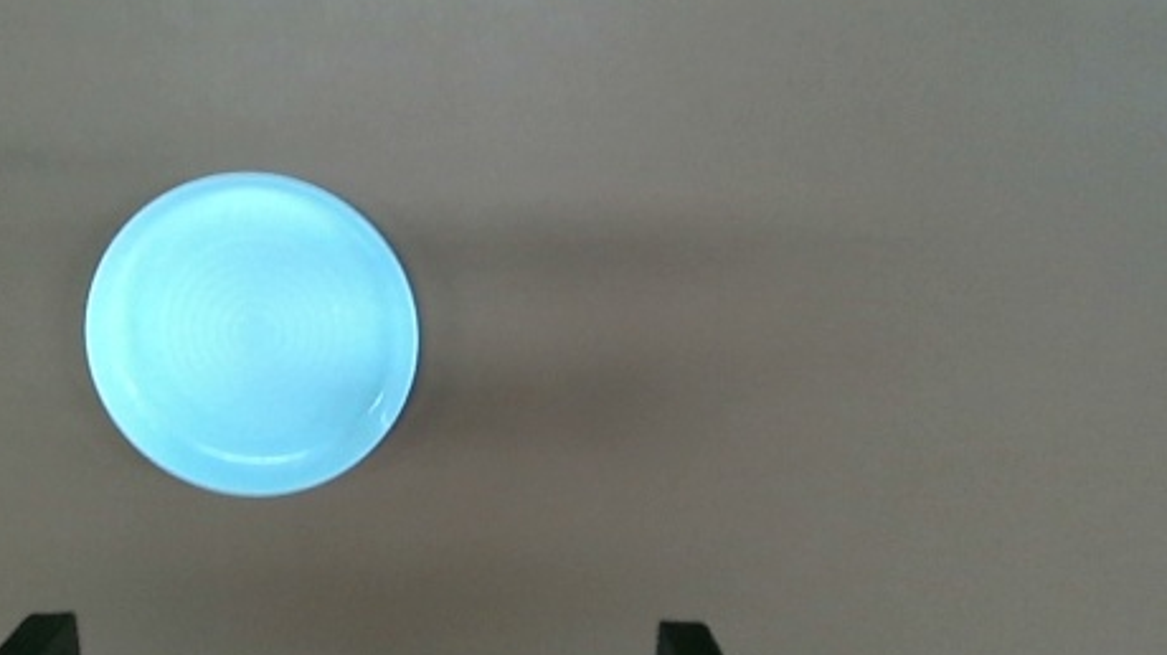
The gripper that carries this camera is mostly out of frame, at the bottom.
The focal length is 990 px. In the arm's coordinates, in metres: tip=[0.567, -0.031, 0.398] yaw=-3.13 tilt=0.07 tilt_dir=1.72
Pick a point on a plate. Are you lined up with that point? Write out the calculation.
Plate: at (252, 321)
Spot straight below the gripper: (410, 265)
Gap right in the picture ≈ -0.091 m
Gap up in the picture ≈ -0.031 m
Picture right, in the arm's axes = (cos(yaw), sin(yaw)) = (cos(-3.13), sin(-3.13)) = (-1.000, -0.012)
Picture up, in the arm's axes = (-sin(yaw), cos(yaw)) = (0.012, -1.000)
Move = gap right · picture right + gap up · picture up = -0.091 · (-1.000, -0.012) + (-0.031) · (0.012, -1.000) = (0.091, 0.032) m
Target = tip + move = (0.567, -0.031) + (0.091, 0.032) = (0.658, 0.001) m
Length of the move = √(0.091² + 0.032²) = 0.096 m
Lined up (within 0.02 m)? 0.096 ≥ 0.02, so no
